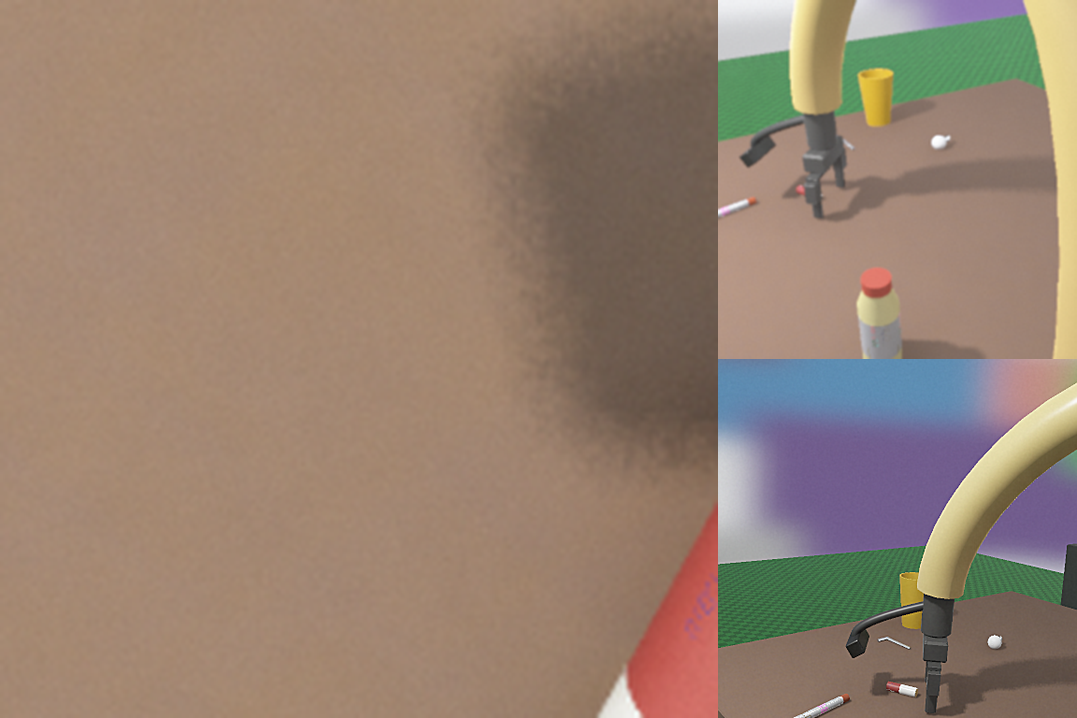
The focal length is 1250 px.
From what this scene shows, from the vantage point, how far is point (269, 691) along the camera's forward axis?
99 mm

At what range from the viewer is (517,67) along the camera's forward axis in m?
0.076

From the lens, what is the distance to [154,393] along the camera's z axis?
0.088 metres

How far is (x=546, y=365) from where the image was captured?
84mm

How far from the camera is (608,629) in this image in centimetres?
9.3

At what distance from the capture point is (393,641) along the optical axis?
9.6cm

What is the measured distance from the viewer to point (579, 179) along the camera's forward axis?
0.078 metres

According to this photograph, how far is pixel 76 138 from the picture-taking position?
0.080 m
